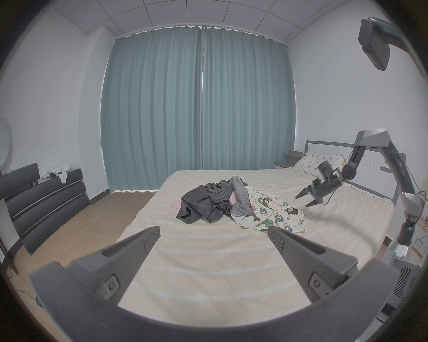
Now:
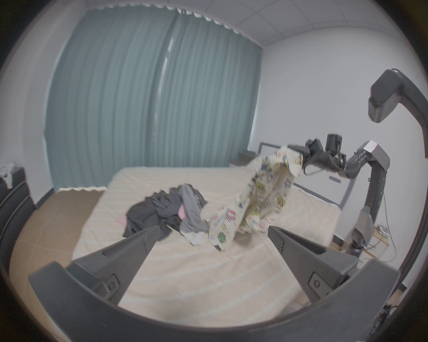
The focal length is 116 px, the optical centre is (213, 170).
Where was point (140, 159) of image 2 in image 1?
[191, 164]
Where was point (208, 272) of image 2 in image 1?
[257, 253]
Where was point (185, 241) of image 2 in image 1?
[235, 225]
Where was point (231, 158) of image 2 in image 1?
[277, 160]
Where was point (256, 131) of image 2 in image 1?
[300, 129]
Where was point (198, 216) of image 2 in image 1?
[249, 201]
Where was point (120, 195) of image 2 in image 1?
[174, 189]
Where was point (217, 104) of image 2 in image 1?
[257, 107]
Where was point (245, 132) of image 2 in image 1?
[289, 132]
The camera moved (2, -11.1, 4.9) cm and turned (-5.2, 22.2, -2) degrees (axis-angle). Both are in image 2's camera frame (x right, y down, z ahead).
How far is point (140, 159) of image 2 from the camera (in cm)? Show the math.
In image 1: (191, 164)
Lens distortion: too large to triangulate
Depth ≈ 134.8 cm
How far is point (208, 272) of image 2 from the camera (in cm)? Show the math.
In image 1: (257, 253)
Lens distortion: too large to triangulate
Depth ≈ 31.8 cm
